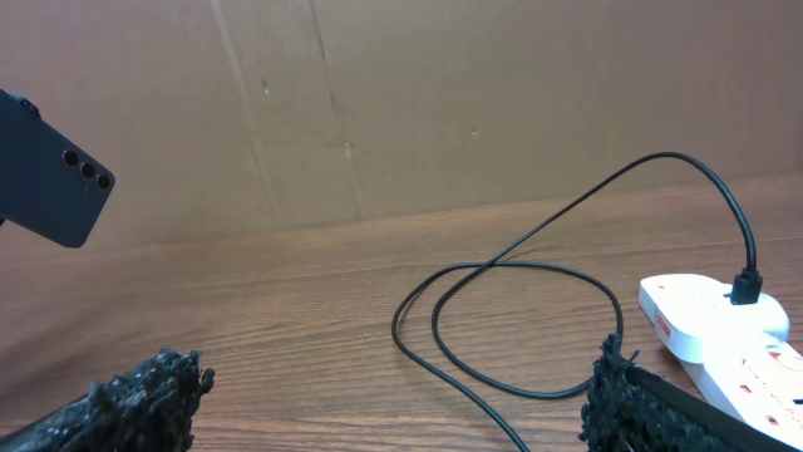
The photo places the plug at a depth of 26.4cm.
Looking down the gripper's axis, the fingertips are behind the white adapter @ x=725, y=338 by 13.9cm.
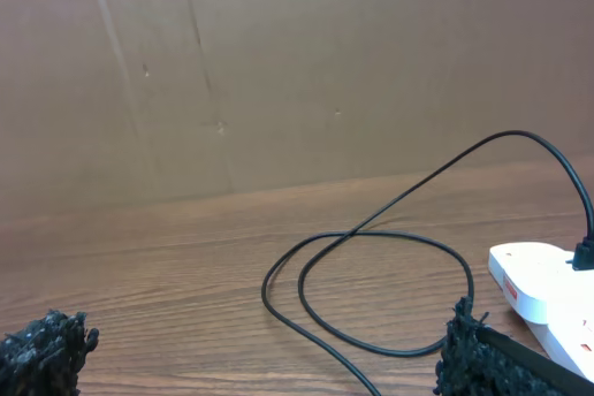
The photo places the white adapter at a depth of 26.4cm.
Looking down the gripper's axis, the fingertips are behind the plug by 15.5cm.
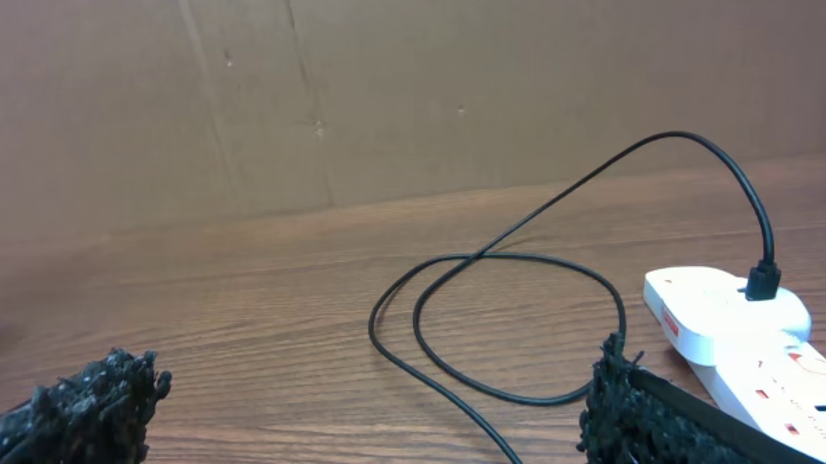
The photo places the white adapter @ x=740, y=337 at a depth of 26.4cm.
